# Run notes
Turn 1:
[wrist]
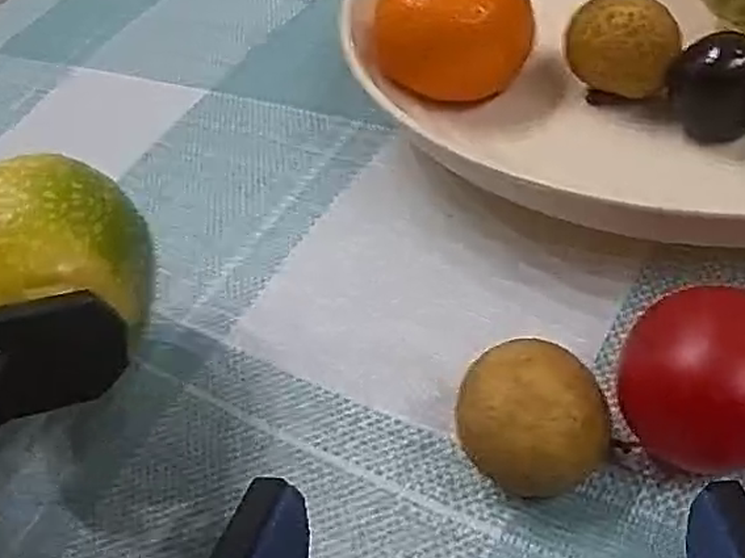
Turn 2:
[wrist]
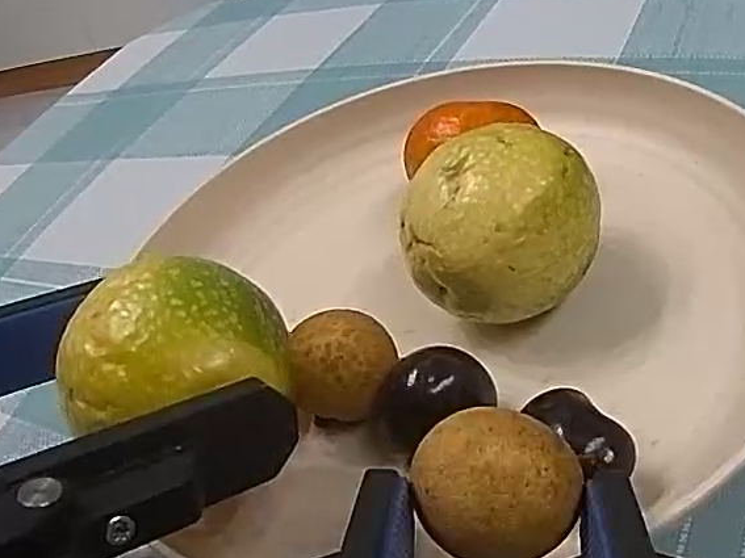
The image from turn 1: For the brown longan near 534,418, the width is 24mm.
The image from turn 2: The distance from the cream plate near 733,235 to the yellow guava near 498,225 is 72mm.
